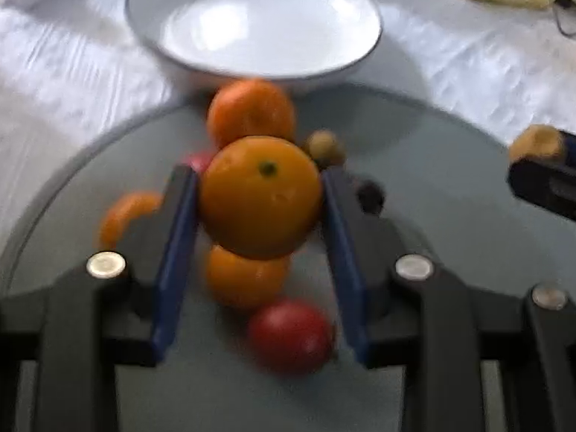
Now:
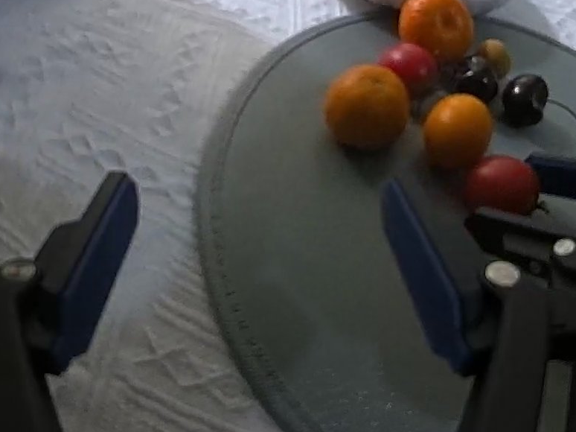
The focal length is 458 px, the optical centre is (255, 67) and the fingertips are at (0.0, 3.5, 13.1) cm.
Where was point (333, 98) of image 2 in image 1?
[104, 230]
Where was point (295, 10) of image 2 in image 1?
[112, 98]
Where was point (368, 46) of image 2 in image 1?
[180, 143]
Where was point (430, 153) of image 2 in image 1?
[215, 295]
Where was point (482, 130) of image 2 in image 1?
[253, 278]
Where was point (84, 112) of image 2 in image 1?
out of view
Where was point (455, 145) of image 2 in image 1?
[234, 291]
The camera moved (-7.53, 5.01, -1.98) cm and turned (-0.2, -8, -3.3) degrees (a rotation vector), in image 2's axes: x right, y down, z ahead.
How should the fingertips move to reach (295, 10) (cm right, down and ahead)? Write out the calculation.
Match in image 1: (112, 98)
Lens distortion: small
Without the rotation = (112, 98) rotated by (0.2, 8, 3.3) degrees = (178, 89)
Shift in x = 178 - 295 = -117 px
Pixels from centre = 178 - 255 = -77 px
Depth = (focal length * move right - pixels from centre * move ahead) / shift = (458 * (-7.53) - (-77) * (-1.98)) / (-117) = (-3448.74 - 152.46) / (-117) = -3601.2 / (-117) = 30.8 cm
Right of the camera = (x - centre x) * depth / focal length = (295 - 255) * 30.8 / 458 = 2.7 cm
Down from the camera = (y - centre y) * depth / focal length = (10 - 67) * 30.8 / 458 = -3.8 cm
Offset = (right, down, depth) - fingertips = (2.7, -3.8, 30.8) - (0.0, 3.5, 13.1) = (2.7, -7.3, 17.7) cm
Between the fingers? no
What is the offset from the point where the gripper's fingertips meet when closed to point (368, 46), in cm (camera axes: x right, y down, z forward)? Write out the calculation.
Match in image 1: (180, 143)
Lens distortion: small
Without the rotation = (180, 143) rotated by (0.2, 8, 3.3) degrees = (240, 138)
Shift in x = 240 - 368 = -128 px
Pixels from centre = 240 - 255 = -15 px
Depth = (focal length * move right - pixels from centre * move ahead) / shift = (458 * (-7.53) - (-15) * (-1.98)) / (-128) = (-3448.74 - 29.7) / (-128) = -3478.44 / (-128) = 27.2 cm
Right of the camera: about 6.9 cm
Down from the camera: about -1.3 cm
Offset = (right, down, depth) - fingertips = (6.9, -1.3, 27.2) - (0.0, 3.5, 13.1) = (6.9, -4.8, 14.1) cm
Between the fingers? no
